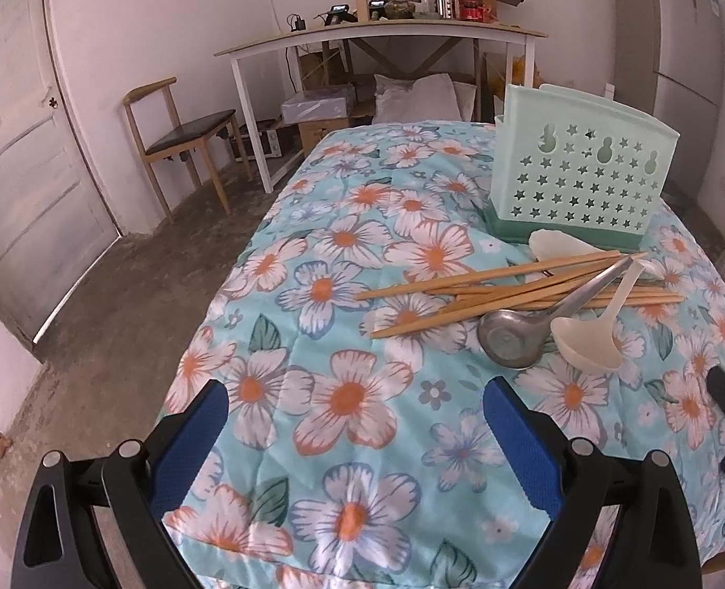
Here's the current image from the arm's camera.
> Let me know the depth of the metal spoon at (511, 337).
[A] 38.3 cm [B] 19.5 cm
[B] 19.5 cm
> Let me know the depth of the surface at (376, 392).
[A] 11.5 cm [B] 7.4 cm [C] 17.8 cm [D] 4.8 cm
[C] 17.8 cm
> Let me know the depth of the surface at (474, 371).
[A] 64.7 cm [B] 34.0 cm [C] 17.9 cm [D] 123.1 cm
[C] 17.9 cm
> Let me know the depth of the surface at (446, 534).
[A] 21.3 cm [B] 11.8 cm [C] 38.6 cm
[B] 11.8 cm
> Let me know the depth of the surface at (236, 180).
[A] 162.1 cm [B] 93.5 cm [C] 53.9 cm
[A] 162.1 cm
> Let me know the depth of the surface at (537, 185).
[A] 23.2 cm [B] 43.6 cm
[A] 23.2 cm
